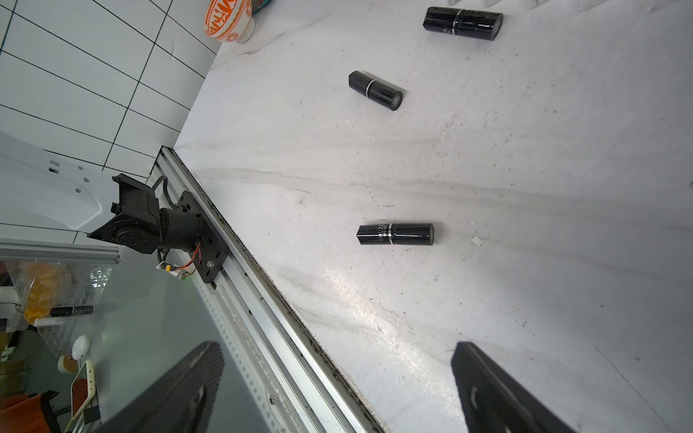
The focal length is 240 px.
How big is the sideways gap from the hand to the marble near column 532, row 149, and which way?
Around 16.8 centimetres right.
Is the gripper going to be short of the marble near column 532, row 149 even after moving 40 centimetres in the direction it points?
no
